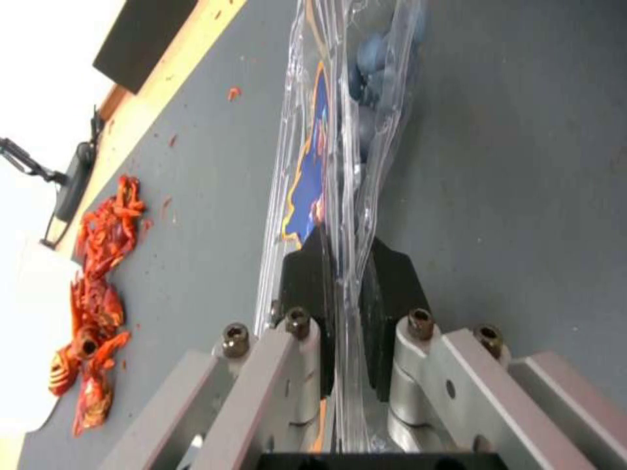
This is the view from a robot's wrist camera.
Q: Where along the depth axis is the spot at (449, 72), counting from the camera? Tell me briefly.
A: Roughly 6.7in from the viewpoint.
Q: Is the spot at (435, 349) nearer to the camera than the spot at (105, 242), or the other way round? Tell me briefly.
A: Pretty sure it's the spot at (435, 349).
Q: How do the spot at (217, 245) and the spot at (366, 284) compare, which is closer to the camera? Tell me briefly.
A: Should be the spot at (366, 284).
